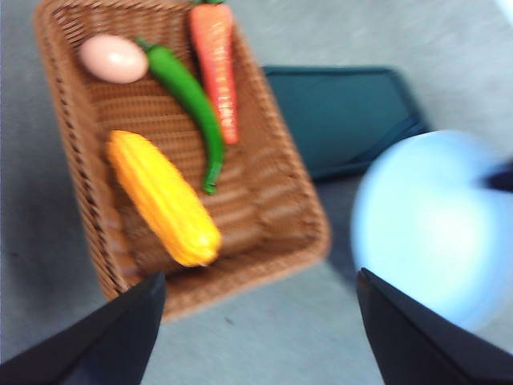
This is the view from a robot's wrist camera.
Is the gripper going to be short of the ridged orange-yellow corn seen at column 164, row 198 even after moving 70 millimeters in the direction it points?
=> yes
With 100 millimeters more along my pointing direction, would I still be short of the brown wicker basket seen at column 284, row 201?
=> yes
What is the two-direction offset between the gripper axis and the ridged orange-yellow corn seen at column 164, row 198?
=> left 80 millimeters, then down 36 millimeters
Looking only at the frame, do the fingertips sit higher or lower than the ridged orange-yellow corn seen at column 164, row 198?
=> lower
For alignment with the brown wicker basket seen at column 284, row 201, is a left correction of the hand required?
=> no
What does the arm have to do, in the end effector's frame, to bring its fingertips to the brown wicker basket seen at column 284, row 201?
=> right 21 millimeters, then down 63 millimeters, then forward 229 millimeters
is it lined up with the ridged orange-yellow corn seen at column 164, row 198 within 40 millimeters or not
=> no
